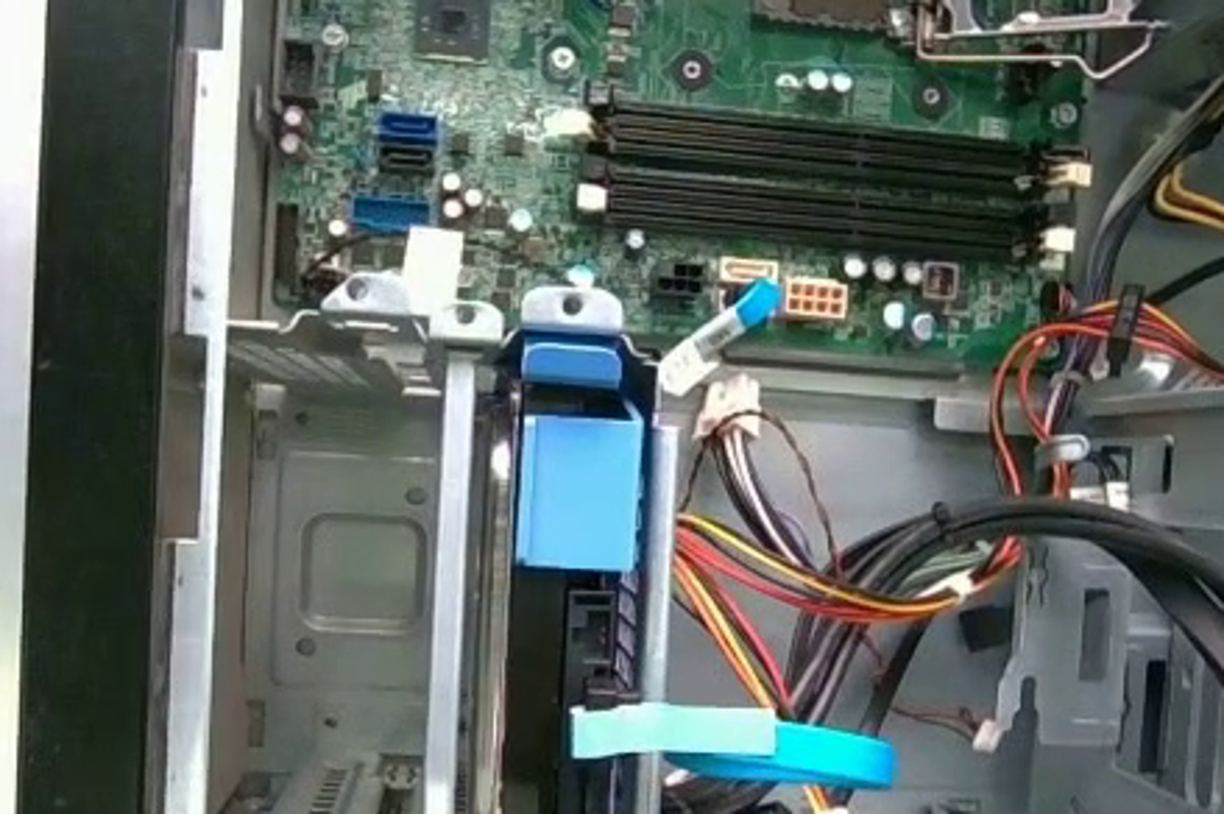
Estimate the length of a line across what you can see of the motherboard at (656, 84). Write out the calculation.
Actual size: about 24.5 cm
Edge pixels: (280, 66), (1080, 105)
Apparent size = sqrt((1080 - 280)^2 + (105 - 66)^2) = 801 px
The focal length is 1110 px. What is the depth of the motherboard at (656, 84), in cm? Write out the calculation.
Distance = focal length * actual size / apparent size = 1110 * 24.5 / 801 = 34.0 cm
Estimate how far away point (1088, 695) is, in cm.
31.2
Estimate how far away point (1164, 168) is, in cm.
33.4
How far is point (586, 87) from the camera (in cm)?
32.7
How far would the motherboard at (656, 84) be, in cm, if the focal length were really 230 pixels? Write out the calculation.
Distance = focal length * actual size / apparent size = 230 * 24.5 / 801 = 7.0 cm
